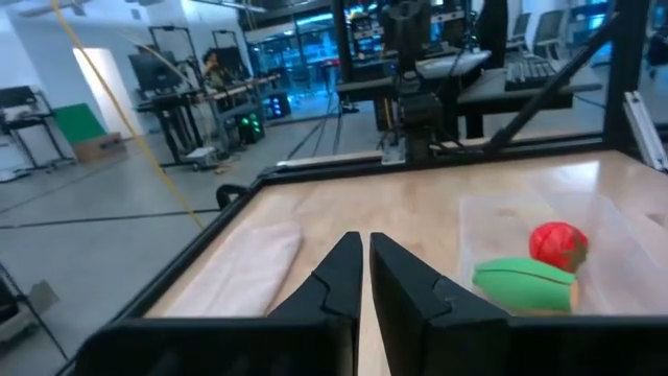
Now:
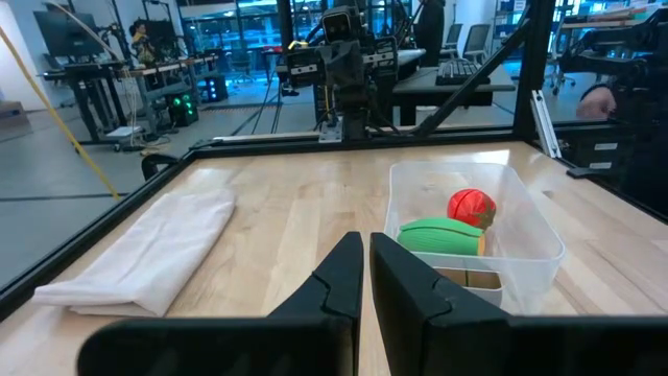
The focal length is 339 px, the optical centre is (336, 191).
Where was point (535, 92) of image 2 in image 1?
[630, 94]
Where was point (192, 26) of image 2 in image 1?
[256, 48]
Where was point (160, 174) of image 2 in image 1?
[232, 206]
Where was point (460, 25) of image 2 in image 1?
[528, 14]
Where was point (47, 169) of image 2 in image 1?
[140, 190]
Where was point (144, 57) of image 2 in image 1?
[215, 83]
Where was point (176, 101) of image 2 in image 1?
[244, 121]
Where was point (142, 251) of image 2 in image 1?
[219, 288]
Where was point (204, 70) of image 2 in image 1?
[268, 88]
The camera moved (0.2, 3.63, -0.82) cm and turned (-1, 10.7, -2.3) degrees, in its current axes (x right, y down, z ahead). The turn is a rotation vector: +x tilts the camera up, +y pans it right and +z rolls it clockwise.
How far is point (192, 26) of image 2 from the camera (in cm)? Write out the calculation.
Same point in image 1: (256, 48)
Lens distortion: small
Corrected for the turn = (256, 48) rotated by (1, -10.7, 2.3) degrees = (191, 27)
Disparity in x = 191 - 192 = -1 px, too small to triangulate
Depth ~ 417.5 cm
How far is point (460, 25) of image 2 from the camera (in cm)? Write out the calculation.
Same point in image 1: (528, 14)
Lens distortion: small
Corrected for the turn = (528, 14) rotated by (1, -10.7, 2.3) degrees = (459, 28)
Disparity in y = 28 - 25 = 3 px, too small to triangulate
Depth ~ 392.0 cm
